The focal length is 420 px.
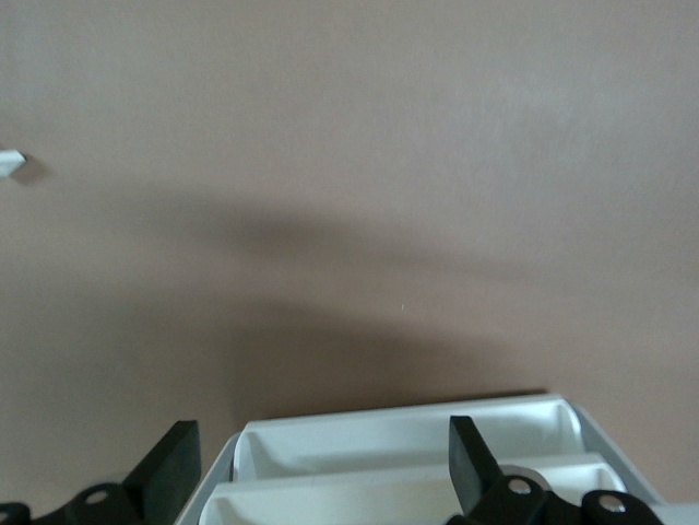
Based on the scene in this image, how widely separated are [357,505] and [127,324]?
0.227m

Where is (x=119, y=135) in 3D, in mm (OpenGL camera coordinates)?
(-171, 97, -308)

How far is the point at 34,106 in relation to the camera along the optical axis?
12.05 inches

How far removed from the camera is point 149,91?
29.9 centimetres

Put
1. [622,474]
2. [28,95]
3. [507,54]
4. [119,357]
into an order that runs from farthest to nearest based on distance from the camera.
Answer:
[119,357], [28,95], [507,54], [622,474]

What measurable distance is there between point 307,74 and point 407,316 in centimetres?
19.0

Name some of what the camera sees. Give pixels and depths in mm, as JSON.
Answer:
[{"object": "drawer", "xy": [404, 438], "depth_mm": 329}]

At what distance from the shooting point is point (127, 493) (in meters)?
0.109

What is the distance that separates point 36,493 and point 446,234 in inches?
16.99

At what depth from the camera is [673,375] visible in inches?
12.86

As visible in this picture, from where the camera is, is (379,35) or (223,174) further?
(223,174)

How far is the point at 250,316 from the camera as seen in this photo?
13.17 inches

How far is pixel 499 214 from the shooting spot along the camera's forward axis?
1.005 ft

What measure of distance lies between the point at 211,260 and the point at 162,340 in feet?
0.268

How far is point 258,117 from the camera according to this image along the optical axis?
11.80 inches

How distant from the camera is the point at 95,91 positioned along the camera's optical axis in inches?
11.86

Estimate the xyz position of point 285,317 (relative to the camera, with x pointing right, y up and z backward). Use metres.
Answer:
(-0.053, -0.040, -0.333)

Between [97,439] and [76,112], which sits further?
[97,439]
